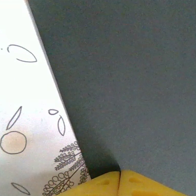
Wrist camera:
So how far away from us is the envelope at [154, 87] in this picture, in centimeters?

Roughly 9.6 cm

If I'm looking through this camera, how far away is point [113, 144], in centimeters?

Roughly 9.0 cm

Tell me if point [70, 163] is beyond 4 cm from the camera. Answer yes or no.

Yes

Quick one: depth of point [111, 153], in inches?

Roughly 3.6 in

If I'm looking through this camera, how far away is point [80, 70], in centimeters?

Roughly 8.5 cm

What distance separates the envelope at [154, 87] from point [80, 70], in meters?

Roughly 0.037 m

